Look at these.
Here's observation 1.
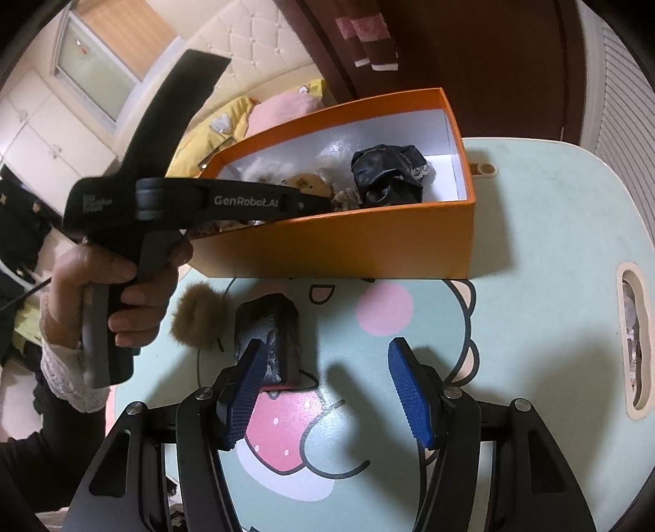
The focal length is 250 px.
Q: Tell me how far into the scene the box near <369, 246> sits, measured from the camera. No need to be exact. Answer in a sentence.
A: The camera sees the box near <369, 246> at a depth of 0.13 metres.
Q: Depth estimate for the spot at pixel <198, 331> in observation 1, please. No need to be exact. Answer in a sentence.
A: The camera sees the spot at pixel <198, 331> in observation 1 at a depth of 0.18 metres.
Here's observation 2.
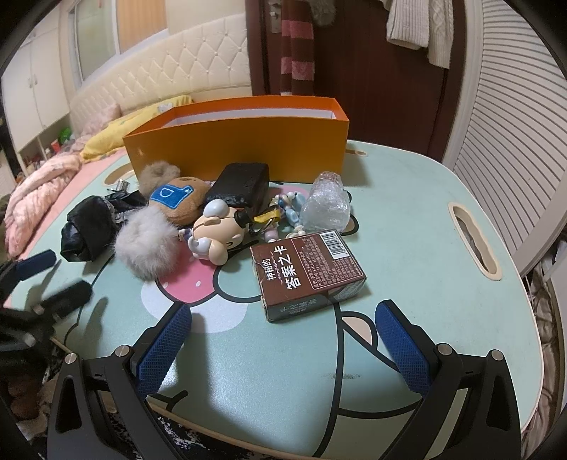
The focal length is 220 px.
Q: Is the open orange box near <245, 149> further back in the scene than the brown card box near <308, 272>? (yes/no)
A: Yes
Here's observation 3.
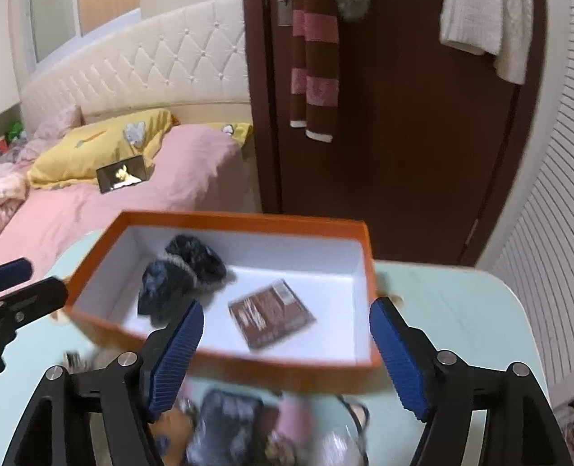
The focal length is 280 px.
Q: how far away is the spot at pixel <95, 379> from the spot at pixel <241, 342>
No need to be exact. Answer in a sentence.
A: From the spot at pixel <241, 342> to the spot at pixel <95, 379> it is 0.17 metres.
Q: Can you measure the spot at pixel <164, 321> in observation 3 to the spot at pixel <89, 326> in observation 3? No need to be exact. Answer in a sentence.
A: The spot at pixel <89, 326> in observation 3 lies at a distance from the spot at pixel <164, 321> in observation 3 of about 0.07 metres.
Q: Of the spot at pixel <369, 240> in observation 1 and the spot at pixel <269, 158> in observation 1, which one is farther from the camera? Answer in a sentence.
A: Of the spot at pixel <269, 158> in observation 1 and the spot at pixel <369, 240> in observation 1, the more distant from the viewpoint is the spot at pixel <269, 158> in observation 1.
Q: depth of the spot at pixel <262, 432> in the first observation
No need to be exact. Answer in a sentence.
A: Measured from the camera, the spot at pixel <262, 432> in the first observation is 0.14 metres away.
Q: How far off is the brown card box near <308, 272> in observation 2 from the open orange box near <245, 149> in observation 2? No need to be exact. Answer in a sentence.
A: The open orange box near <245, 149> in observation 2 and the brown card box near <308, 272> in observation 2 are 0.13 metres apart.
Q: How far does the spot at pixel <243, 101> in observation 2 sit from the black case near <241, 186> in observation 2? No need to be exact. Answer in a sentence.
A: The direct distance between the black case near <241, 186> in observation 2 and the spot at pixel <243, 101> in observation 2 works out to 0.17 metres.
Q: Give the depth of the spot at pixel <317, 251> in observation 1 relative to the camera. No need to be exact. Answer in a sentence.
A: Looking through the camera, the spot at pixel <317, 251> in observation 1 is about 0.15 metres away.
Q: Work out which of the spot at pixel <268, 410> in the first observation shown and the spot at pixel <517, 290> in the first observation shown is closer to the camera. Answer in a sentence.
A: Looking at the spot at pixel <268, 410> in the first observation shown and the spot at pixel <517, 290> in the first observation shown, what sits nearer the lens is the spot at pixel <517, 290> in the first observation shown.
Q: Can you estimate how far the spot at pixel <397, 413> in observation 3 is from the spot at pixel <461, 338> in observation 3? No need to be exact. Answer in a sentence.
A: A straight line from the spot at pixel <461, 338> in observation 3 to the spot at pixel <397, 413> in observation 3 would be 0.09 metres long.
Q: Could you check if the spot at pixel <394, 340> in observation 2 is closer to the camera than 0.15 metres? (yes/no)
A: Yes
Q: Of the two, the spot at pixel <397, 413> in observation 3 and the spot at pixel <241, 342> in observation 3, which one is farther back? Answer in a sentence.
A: Between the spot at pixel <397, 413> in observation 3 and the spot at pixel <241, 342> in observation 3, the object deeper in the scene is the spot at pixel <241, 342> in observation 3.
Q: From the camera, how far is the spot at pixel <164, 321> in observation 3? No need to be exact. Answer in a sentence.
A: The camera's distance to the spot at pixel <164, 321> in observation 3 comes out to 0.22 metres.
